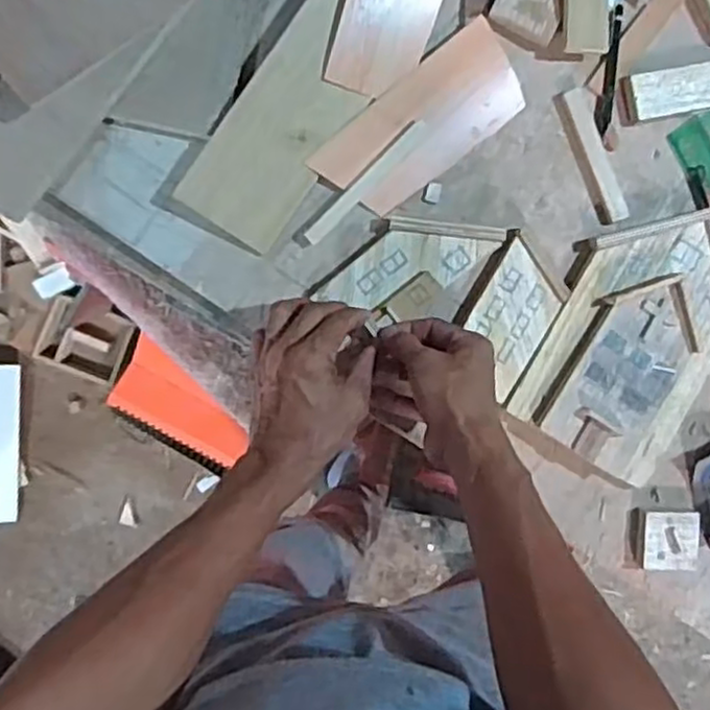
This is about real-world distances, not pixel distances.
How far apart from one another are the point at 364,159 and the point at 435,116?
0.071 metres

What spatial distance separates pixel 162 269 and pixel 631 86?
42.9 cm

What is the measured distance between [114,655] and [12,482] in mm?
1095

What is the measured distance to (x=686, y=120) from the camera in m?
0.620

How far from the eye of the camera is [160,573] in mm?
444

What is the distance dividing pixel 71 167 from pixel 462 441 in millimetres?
379

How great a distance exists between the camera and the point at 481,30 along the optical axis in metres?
0.610

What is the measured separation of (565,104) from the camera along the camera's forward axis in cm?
61.8

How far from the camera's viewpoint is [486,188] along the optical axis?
2.061ft

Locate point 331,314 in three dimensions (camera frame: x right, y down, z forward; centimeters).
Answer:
(-1.4, -3.1, 56.0)

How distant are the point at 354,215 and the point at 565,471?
289 mm

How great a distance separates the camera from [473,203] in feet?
2.063

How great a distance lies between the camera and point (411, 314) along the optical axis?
1.994ft

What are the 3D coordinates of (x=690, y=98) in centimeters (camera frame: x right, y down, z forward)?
(30.0, -22.9, 60.8)

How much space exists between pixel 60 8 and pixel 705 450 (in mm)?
618

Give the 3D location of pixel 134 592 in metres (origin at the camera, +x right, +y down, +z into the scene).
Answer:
(-0.114, 0.126, 0.428)

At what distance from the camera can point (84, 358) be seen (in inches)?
53.34

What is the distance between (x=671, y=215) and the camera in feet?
2.045
